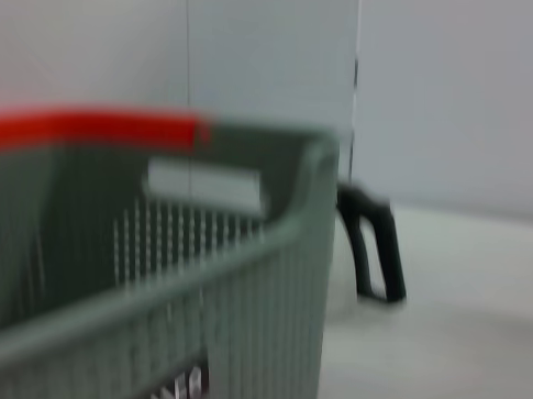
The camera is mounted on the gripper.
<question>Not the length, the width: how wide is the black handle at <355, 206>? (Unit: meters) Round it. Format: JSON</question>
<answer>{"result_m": 0.04}</answer>
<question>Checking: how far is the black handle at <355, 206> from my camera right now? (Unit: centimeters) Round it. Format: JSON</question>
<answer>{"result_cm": 55}</answer>
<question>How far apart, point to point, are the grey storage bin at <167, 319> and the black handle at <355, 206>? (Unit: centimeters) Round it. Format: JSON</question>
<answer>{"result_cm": 33}</answer>
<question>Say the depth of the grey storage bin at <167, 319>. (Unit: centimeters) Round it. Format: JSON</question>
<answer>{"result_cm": 26}</answer>
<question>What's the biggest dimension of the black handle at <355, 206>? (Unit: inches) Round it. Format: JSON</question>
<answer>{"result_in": 4}</answer>
